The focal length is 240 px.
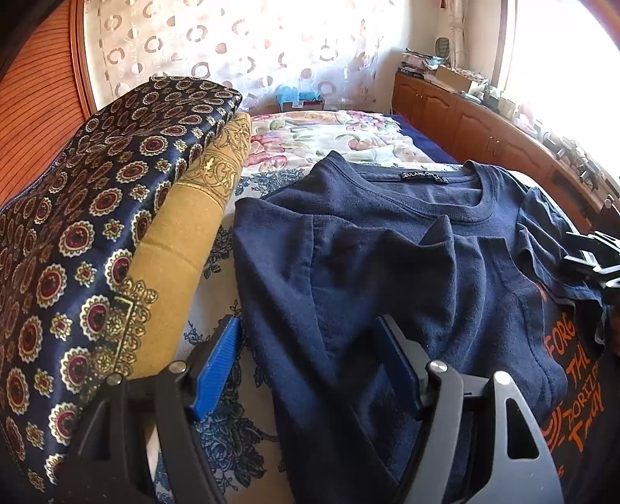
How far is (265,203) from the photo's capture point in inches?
6.15

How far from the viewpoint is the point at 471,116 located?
3.395 feet

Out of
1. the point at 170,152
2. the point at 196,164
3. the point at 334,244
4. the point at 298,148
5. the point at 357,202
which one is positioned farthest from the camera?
the point at 298,148

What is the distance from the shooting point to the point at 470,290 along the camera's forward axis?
0.122 m

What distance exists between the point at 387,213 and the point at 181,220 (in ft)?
0.448

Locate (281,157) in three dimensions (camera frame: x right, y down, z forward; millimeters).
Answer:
(-92, -344, 766)

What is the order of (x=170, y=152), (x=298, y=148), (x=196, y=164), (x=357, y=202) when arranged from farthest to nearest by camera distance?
1. (x=298, y=148)
2. (x=357, y=202)
3. (x=196, y=164)
4. (x=170, y=152)

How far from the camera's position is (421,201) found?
0.178 meters

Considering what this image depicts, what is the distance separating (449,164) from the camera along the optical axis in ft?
0.798

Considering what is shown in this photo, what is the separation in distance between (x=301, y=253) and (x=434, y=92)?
73.17 inches

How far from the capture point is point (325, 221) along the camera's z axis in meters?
0.152

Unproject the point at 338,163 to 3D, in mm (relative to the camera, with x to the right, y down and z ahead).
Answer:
(26, -81, 193)

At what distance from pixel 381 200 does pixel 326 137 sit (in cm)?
84.8

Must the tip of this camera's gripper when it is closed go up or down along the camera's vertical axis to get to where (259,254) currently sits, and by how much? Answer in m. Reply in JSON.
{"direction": "up", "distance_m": 0.037}

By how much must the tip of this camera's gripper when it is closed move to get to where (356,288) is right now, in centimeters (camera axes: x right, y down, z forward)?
(2.6, -1.9, -0.5)

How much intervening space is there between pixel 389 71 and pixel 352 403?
2252 millimetres

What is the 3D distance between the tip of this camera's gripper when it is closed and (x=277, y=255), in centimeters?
4.1

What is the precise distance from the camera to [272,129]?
0.924 m

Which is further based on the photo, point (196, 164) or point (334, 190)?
point (334, 190)

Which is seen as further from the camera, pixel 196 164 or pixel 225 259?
pixel 225 259

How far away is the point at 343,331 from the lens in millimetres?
109

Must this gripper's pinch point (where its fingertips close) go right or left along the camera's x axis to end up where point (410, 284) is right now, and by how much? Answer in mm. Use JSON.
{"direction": "right", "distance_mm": 55}

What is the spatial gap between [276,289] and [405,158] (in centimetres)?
87.3

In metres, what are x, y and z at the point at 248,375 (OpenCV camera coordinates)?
(-0.029, 0.057, 0.102)

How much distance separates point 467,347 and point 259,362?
0.335ft

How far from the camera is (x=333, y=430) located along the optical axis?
7.8 centimetres
